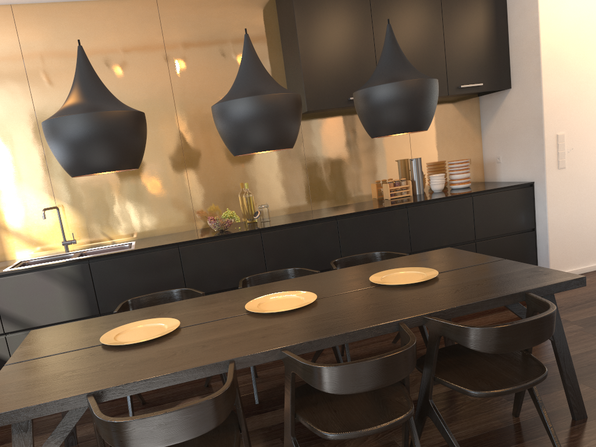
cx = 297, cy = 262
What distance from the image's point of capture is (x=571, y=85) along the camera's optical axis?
4.39 meters

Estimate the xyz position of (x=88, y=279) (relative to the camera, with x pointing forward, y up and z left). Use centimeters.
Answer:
(365, -12, 149)

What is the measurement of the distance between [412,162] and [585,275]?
6.11 feet

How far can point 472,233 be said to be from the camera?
450 cm

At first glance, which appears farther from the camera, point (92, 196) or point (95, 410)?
point (92, 196)

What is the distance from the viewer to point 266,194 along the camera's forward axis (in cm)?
464

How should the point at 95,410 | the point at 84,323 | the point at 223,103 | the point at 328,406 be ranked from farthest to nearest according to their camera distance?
the point at 84,323
the point at 223,103
the point at 328,406
the point at 95,410

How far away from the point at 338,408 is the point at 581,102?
3.89 meters

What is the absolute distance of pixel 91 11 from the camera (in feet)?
13.2

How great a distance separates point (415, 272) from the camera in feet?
9.08

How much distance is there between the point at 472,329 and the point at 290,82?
10.5 ft

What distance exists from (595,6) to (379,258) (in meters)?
2.99

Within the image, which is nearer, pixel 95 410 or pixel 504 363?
pixel 95 410

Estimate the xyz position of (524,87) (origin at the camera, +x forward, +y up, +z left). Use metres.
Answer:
(4.50, 1.53, -1.98)

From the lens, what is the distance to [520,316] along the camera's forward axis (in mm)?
2313

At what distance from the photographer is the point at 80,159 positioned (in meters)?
2.03

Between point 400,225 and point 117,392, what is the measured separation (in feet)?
9.84

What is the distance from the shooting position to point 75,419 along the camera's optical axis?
1.83 m

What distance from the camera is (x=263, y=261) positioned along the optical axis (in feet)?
13.1

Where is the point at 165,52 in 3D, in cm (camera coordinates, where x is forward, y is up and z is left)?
(425, 174, 109)

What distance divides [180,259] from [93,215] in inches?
38.5

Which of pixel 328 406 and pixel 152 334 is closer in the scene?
pixel 328 406

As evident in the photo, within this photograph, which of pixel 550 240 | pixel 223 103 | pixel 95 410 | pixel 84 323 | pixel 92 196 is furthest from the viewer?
pixel 550 240
